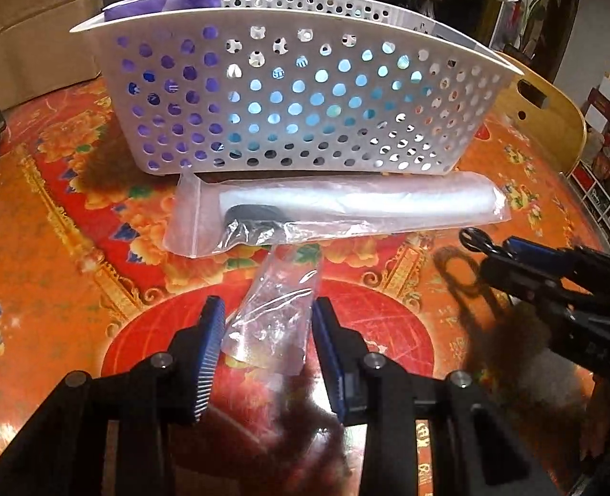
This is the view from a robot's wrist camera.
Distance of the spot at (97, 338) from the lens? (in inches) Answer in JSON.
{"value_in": 4.8}
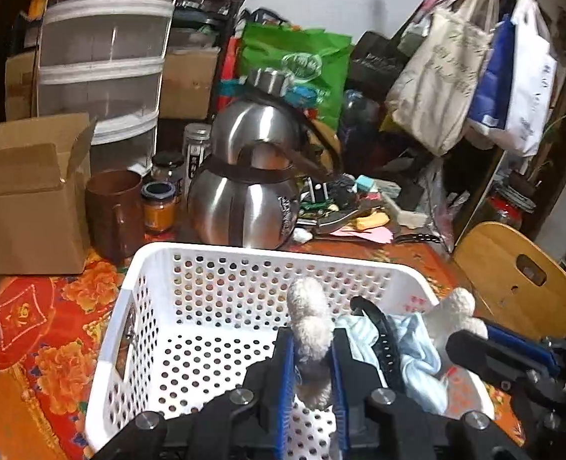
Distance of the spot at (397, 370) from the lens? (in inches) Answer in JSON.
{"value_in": 4.6}
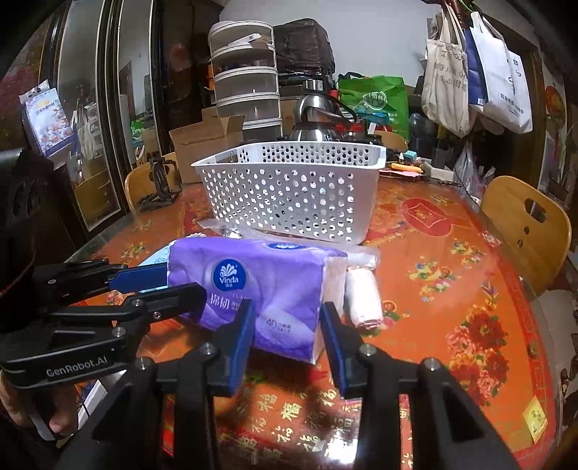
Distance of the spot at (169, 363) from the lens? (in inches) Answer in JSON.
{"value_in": 2.7}
